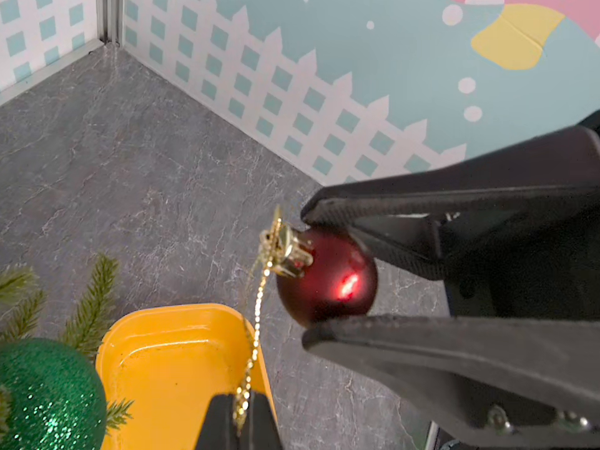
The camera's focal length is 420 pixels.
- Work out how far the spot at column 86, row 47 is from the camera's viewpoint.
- The camera is 0.709 m from the spot at column 86, row 47.
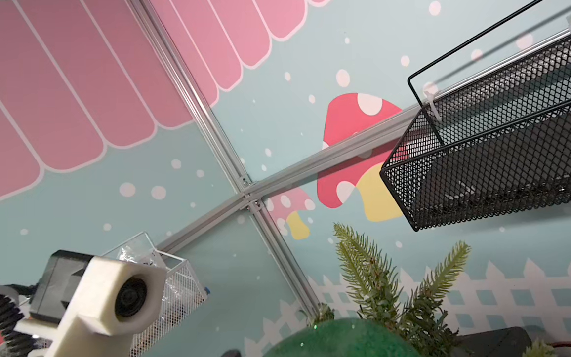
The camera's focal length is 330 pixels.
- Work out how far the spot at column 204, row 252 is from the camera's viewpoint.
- The camera is 0.786 m from the spot at column 204, row 252.
